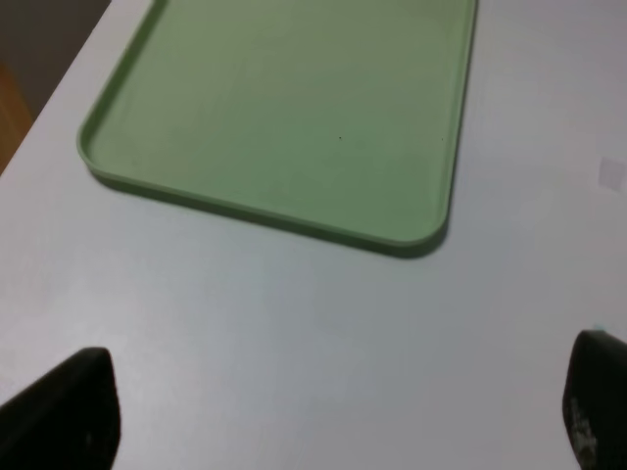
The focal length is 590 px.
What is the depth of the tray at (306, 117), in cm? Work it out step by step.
Real span: about 26.7 cm
Opposite edges: (107, 83), (457, 131)
Span in pixels = sqrt((457 - 107)^2 + (131 - 83)^2) = 353 px
Distance = focal length * real span / span in pixels = 590 * 26.7 / 353 = 44.6 cm
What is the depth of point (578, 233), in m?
0.42
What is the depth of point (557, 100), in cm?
48.9
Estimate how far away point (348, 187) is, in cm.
42.3
